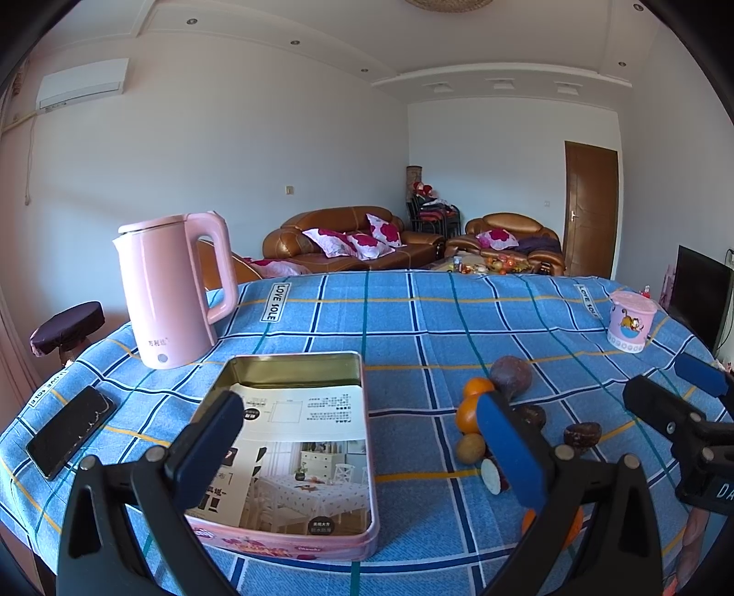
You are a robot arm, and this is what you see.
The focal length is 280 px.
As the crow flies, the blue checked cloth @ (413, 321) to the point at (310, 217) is 2.52 m.
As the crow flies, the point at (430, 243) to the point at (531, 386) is 3.28 m.
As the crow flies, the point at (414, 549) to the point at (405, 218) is 4.56 m.
